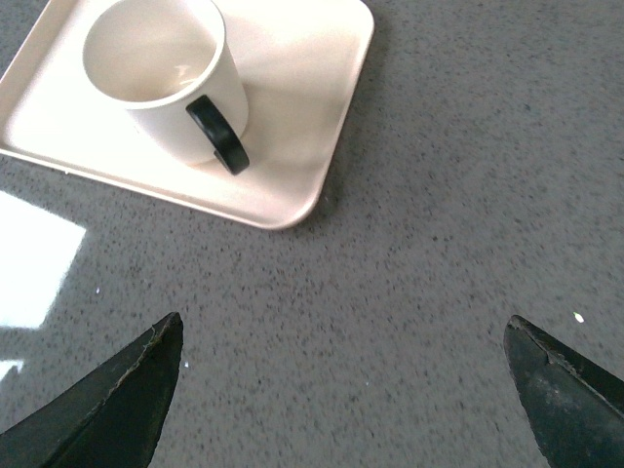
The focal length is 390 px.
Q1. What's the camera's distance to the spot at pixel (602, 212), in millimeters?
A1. 279

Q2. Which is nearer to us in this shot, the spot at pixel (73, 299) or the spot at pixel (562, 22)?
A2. spot at pixel (73, 299)

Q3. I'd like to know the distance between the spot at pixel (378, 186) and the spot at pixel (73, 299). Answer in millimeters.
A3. 244

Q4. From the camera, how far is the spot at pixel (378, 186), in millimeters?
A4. 297

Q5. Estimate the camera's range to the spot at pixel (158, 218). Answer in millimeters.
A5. 301

